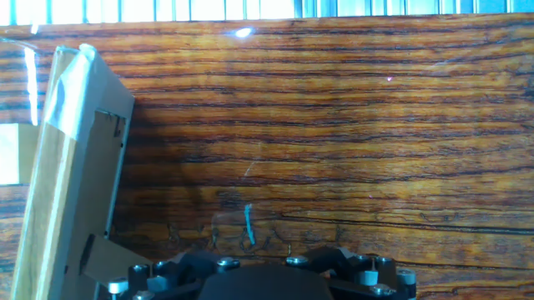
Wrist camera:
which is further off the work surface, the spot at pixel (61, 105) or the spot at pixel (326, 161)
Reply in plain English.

The spot at pixel (61, 105) is higher.

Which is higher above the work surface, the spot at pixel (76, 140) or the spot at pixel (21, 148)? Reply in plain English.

It's the spot at pixel (76, 140).

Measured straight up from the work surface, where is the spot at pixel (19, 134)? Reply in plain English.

Its height is 6 cm.

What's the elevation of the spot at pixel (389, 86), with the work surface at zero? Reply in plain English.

Its height is 0 cm.

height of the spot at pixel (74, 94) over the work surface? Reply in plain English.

Its height is 25 cm.

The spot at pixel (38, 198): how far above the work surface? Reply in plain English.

It's 25 cm up.

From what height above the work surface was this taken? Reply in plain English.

The camera is at 42 cm.

